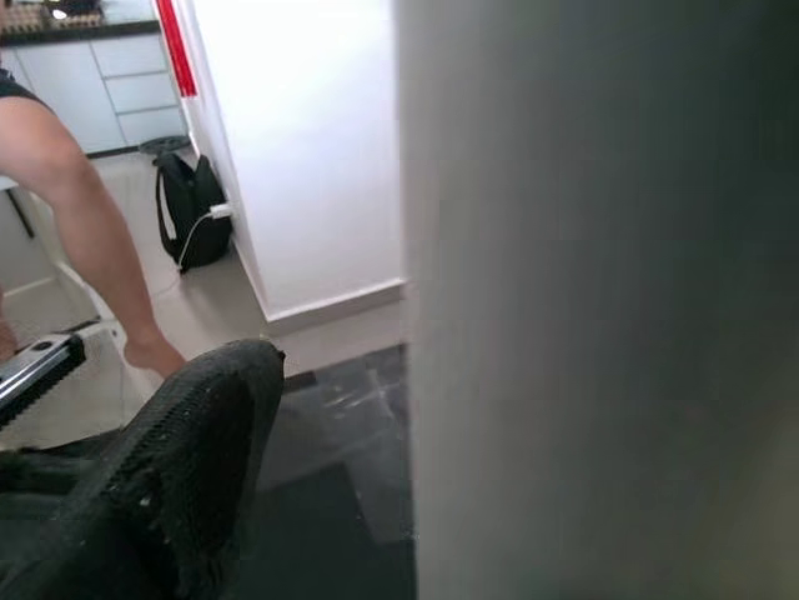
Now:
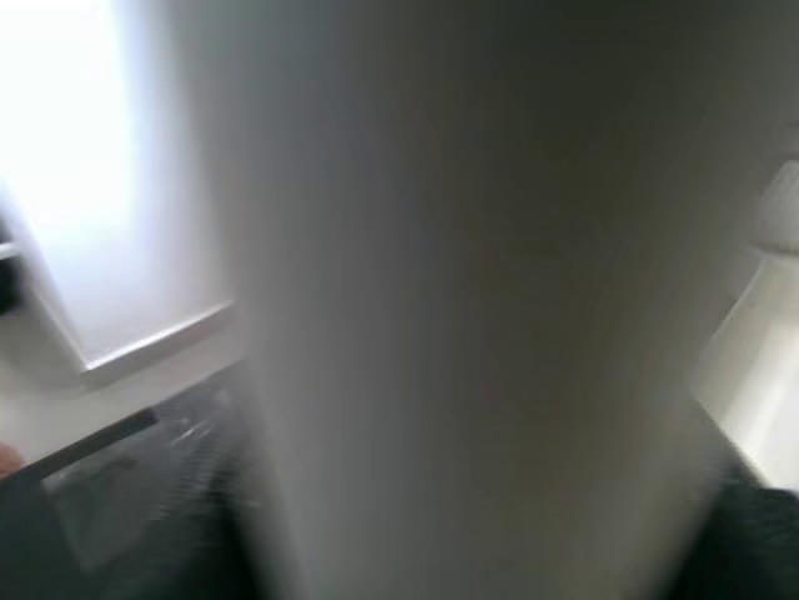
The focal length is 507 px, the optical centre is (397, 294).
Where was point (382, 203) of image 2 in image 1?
[509, 281]
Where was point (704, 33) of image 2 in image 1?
out of view
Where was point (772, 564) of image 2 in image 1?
out of view
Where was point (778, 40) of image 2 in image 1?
out of view
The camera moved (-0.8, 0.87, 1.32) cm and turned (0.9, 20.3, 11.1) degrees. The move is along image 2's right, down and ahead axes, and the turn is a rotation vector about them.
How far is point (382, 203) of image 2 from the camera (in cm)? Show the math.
Match in image 1: (509, 281)
Lens distortion: small
Without the rotation = (509, 281) rotated by (-0.9, -20.3, -11.1) degrees = (324, 285)
Disparity in y = 285 - 203 = 82 px
Pixels from centre = 285 - 294 = -9 px
Depth = (focal length * move down - pixels from centre * move ahead) / disparity = (507 * 0.87 - (-9) * 1.32) / 82 = (441.09 - (-11.88)) / 82 = 452.97 / 82 = 5.5 cm
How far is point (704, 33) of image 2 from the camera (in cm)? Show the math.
Match in image 1: out of view, so can't triangulate
Depth by eye: about 4.5 cm
